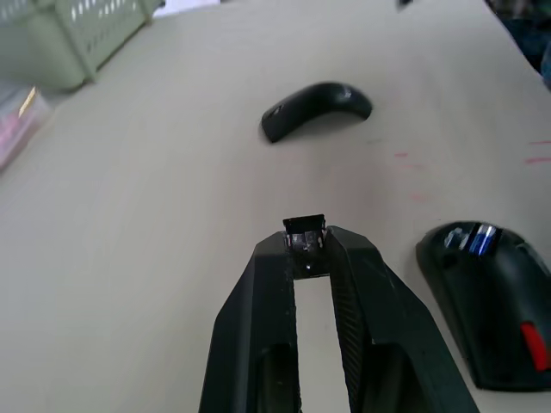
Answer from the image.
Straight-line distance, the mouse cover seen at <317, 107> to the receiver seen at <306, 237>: 10 inches.
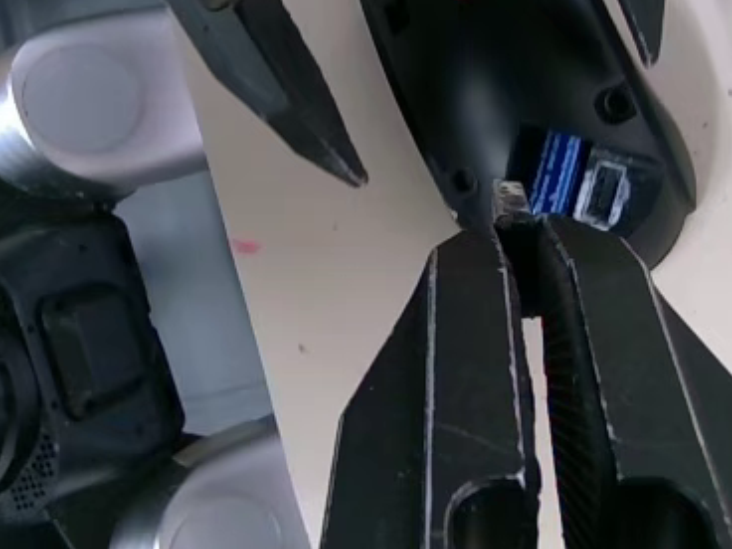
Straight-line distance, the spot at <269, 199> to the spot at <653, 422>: 7 inches.
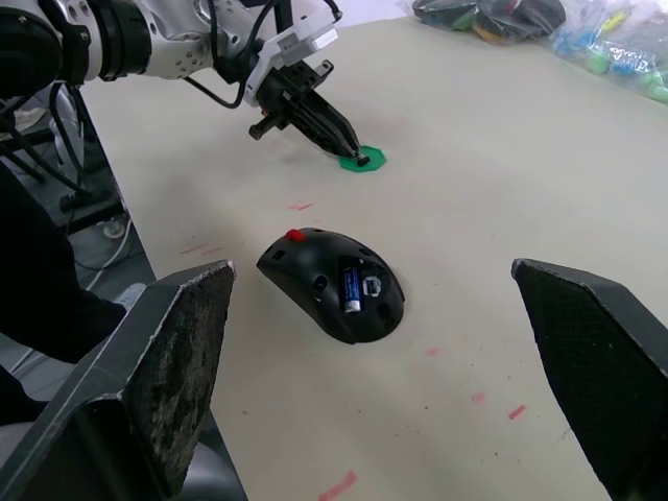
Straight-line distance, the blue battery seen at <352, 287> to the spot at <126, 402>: 8 inches.
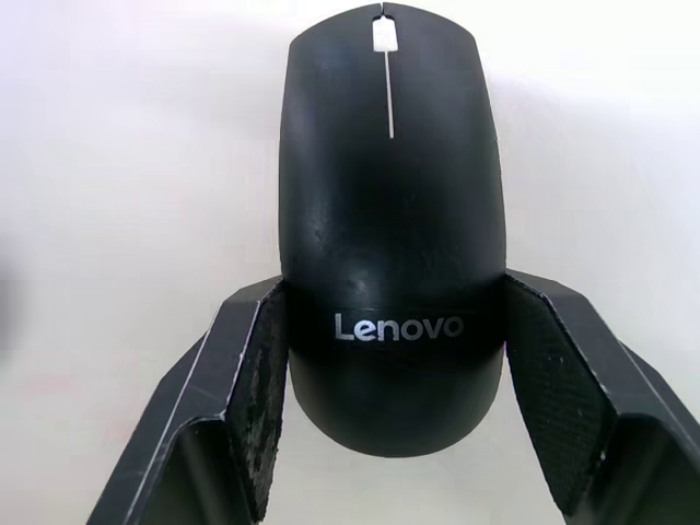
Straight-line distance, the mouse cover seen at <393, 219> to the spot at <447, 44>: 2 inches.
